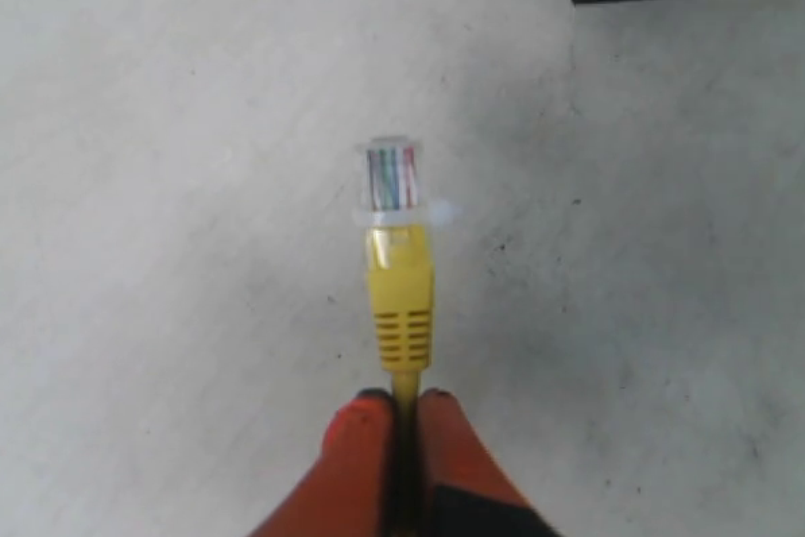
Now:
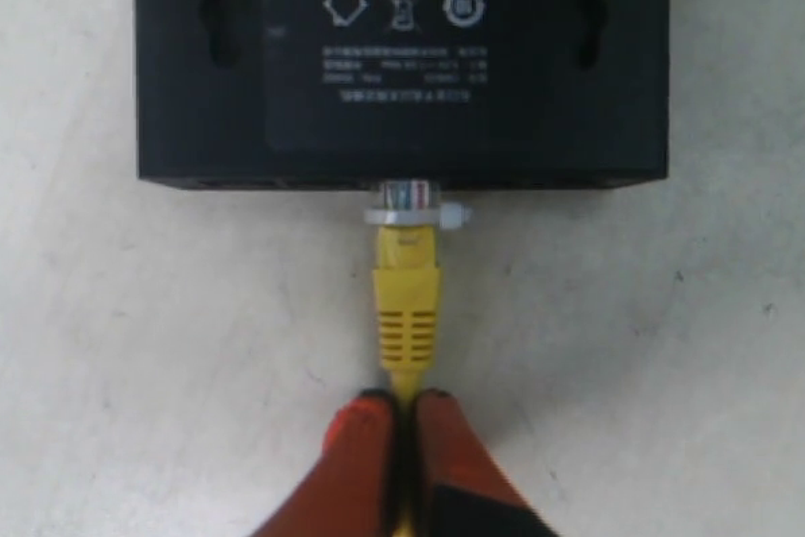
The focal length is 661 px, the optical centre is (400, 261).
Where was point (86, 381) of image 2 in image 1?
[436, 56]
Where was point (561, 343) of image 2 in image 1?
[731, 137]
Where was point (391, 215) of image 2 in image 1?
moved
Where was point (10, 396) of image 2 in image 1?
[386, 47]
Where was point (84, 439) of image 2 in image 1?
[424, 90]
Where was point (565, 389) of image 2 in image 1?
[728, 165]
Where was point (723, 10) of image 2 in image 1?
out of view
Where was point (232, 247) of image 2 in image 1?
[547, 10]
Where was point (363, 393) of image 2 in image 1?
on the gripper
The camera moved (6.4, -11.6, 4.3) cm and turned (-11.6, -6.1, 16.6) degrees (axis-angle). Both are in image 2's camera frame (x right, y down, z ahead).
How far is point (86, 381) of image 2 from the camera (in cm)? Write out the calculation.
In image 1: (436, 56)
Lens distortion: small
Without the rotation = (436, 56) rotated by (11.6, 6.1, -16.6) degrees = (426, -116)
Shift in y = -116 − 381 = -497 px
Pixels from centre = -116 − 261 = -377 px
Depth = (focal length × move down − pixels from centre × move ahead) / shift = (661 × (-11.6) − (-377) × 4.3) / (-497) = (-7667.6 − (-1621.1)) / (-497) = -6046.5 / (-497) = 12.2 cm
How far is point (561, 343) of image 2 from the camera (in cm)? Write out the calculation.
In image 1: (731, 137)
Lens distortion: small
Without the rotation = (731, 137) rotated by (11.6, 6.1, -16.6) degrees = (776, -137)
Shift in y = -137 − 343 = -480 px
Pixels from centre = -137 − 261 = -398 px
Depth = (focal length × move down − pixels from centre × move ahead) / shift = (661 × (-11.6) − (-398) × 4.3) / (-480) = (-7667.6 − (-1711.4)) / (-480) = -5956.2 / (-480) = 12.4 cm
